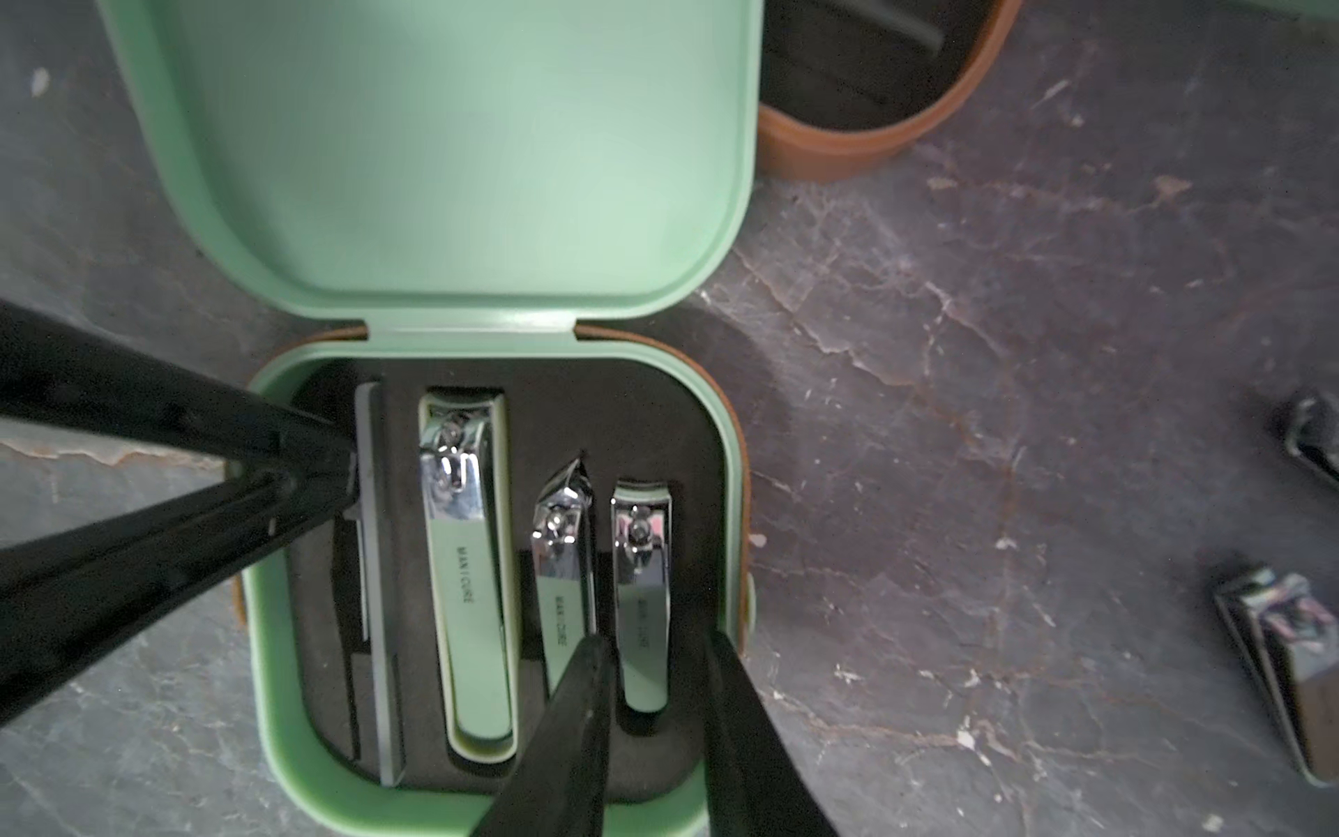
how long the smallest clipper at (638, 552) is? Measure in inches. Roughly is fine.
2 inches
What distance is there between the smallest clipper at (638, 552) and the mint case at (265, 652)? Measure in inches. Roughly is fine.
4 inches
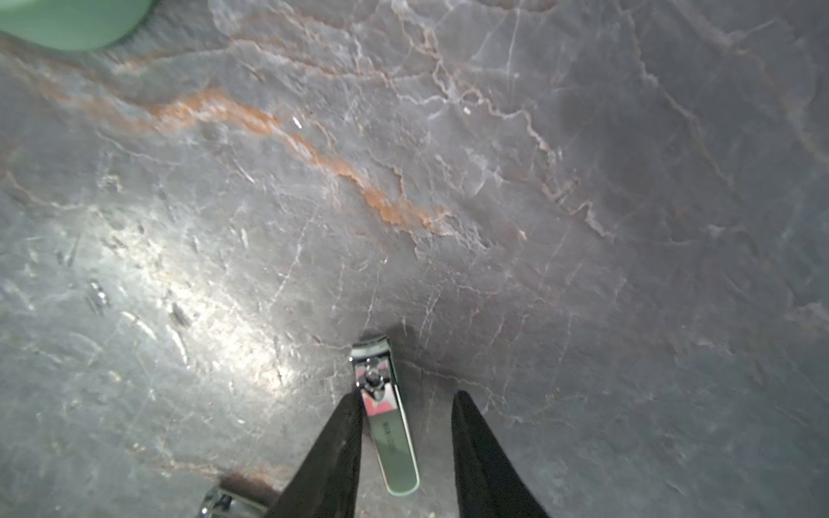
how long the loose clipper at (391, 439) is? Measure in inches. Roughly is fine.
2 inches
